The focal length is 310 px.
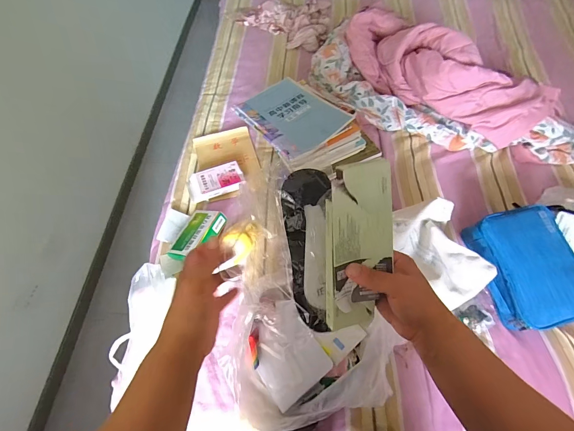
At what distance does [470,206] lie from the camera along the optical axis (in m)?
0.898

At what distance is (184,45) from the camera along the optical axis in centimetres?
222.8

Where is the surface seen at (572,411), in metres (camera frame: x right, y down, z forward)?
(0.611, 0.420, 0.657)

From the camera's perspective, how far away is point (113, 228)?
4.946ft

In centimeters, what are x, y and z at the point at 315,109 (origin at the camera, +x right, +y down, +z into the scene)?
(8.3, -30.5, 88.1)

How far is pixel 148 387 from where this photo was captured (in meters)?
0.283

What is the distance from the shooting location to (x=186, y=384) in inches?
11.91

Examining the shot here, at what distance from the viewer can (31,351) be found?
1.114 metres

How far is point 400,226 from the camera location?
2.419 feet

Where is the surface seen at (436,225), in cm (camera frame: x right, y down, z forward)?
(38.3, 2.6, 78.7)

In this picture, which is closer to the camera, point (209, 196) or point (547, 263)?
point (547, 263)

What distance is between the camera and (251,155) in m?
1.027

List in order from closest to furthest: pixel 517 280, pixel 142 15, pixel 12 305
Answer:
pixel 517 280, pixel 12 305, pixel 142 15

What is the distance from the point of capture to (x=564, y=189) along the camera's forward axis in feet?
2.939

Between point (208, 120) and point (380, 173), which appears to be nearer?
point (380, 173)

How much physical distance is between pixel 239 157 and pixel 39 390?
114.5 centimetres

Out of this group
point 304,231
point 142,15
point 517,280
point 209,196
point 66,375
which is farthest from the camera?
point 142,15

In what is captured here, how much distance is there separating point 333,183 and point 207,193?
693mm

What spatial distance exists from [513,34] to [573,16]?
0.368m

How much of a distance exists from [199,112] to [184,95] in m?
1.118

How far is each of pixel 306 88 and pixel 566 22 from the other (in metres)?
1.388

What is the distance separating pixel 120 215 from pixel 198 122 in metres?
0.756

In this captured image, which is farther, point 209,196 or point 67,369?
point 67,369
